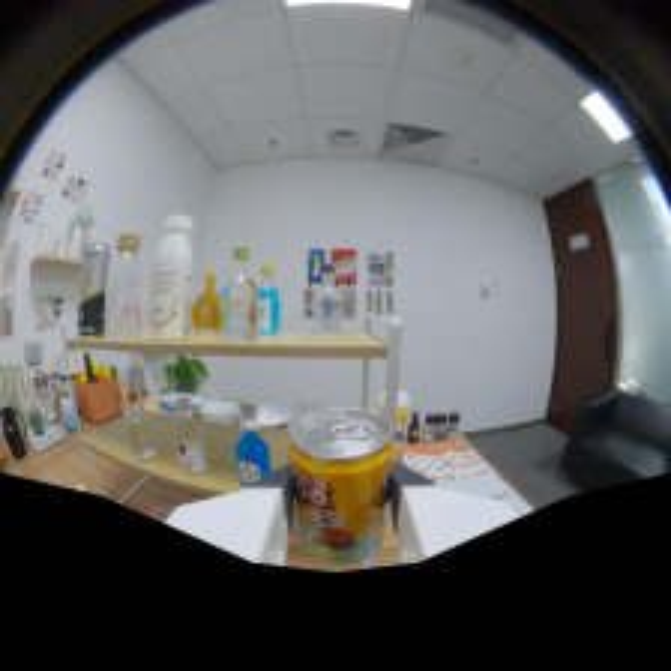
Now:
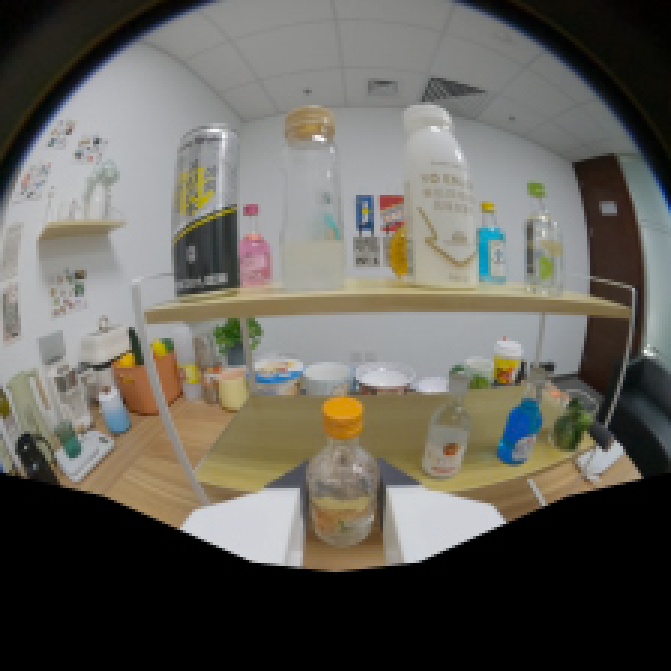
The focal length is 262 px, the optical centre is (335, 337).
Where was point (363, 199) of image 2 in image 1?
[315, 253]
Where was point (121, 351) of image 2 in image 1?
[81, 370]
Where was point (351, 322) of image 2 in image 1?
[299, 370]
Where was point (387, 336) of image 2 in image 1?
[333, 386]
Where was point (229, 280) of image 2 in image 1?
[96, 330]
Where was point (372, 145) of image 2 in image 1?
[330, 199]
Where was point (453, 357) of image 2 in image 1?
hidden
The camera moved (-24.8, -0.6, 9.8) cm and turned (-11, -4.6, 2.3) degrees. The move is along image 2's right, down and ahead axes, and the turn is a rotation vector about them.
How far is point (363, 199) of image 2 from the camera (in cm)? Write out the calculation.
In image 1: (315, 253)
Lens distortion: too large to triangulate
Depth by eye ≈ 177.0 cm
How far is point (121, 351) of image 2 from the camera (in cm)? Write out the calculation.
In image 1: (81, 370)
Lens distortion: too large to triangulate
Depth by eye ≈ 60.2 cm
